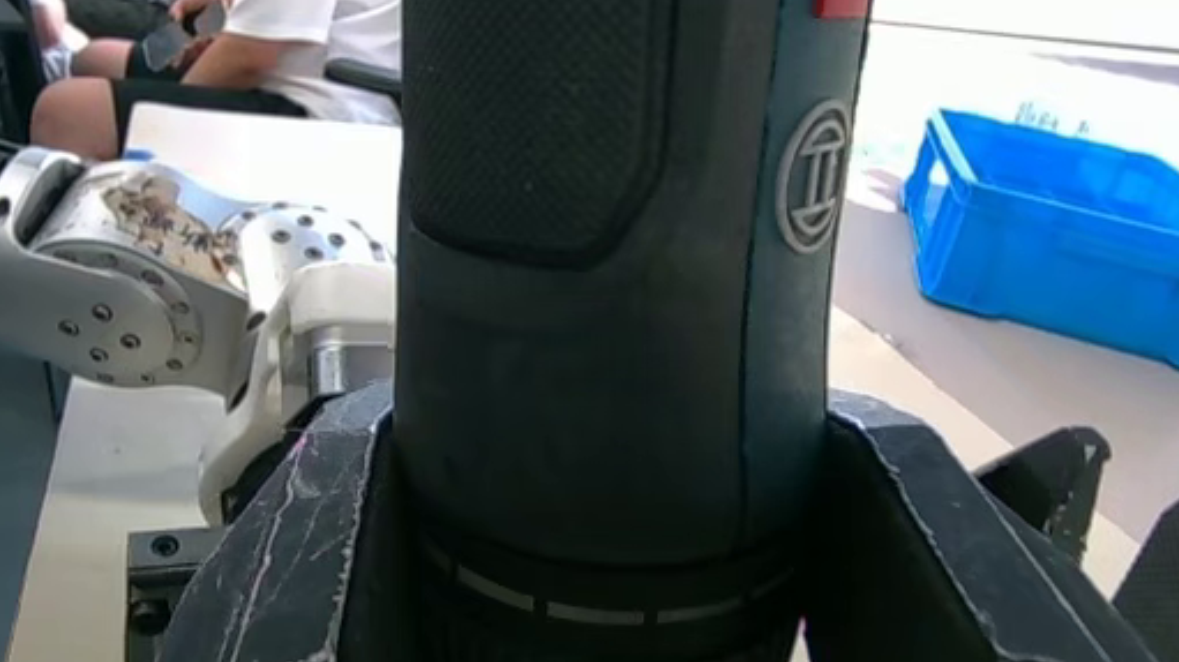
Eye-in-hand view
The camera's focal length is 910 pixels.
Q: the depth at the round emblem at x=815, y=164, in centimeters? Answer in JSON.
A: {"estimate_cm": 6.3}
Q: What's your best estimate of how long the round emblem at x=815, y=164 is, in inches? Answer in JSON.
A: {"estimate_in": 0.4}
